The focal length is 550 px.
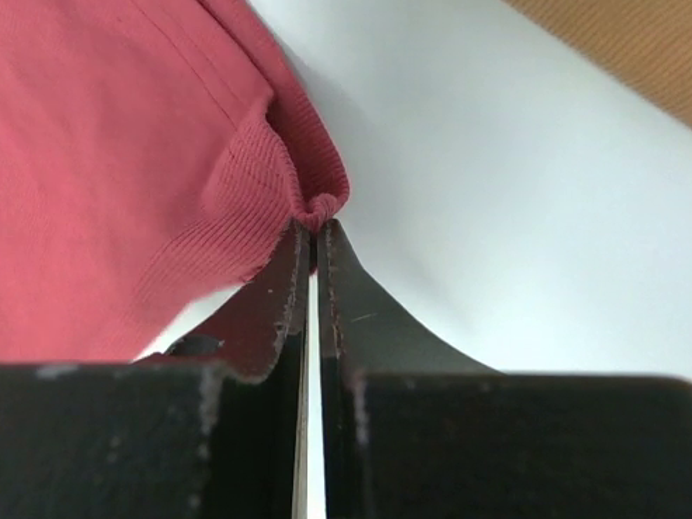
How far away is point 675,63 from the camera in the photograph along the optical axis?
134 mm

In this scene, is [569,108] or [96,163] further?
[96,163]

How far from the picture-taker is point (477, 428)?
0.035m

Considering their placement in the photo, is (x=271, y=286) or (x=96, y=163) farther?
(x=96, y=163)

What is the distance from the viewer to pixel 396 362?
72 mm

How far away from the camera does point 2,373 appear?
3.6 centimetres

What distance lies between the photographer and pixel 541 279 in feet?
0.597

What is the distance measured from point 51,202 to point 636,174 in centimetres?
22.0

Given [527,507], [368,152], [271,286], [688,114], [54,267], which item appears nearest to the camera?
[527,507]

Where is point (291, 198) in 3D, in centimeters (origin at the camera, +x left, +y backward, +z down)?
(1.6, -16.3, -1.9)

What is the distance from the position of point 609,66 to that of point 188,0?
135 millimetres

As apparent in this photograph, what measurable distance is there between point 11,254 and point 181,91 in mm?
123

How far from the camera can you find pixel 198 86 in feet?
0.628

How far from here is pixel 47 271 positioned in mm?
243

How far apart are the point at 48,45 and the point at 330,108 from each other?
0.120 metres

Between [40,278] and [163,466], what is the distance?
248 millimetres

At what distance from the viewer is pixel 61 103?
21.1 centimetres

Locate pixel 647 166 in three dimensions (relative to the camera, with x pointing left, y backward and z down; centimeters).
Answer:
(-8.7, -16.3, -2.7)

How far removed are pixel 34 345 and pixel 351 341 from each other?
23.1cm

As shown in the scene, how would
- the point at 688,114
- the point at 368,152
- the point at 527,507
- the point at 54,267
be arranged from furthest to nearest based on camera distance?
the point at 54,267 → the point at 368,152 → the point at 688,114 → the point at 527,507

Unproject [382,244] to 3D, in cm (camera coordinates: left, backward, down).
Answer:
(-1.3, -19.4, -0.6)

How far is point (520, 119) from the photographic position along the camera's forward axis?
0.167 m

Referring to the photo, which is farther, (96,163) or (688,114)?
(96,163)
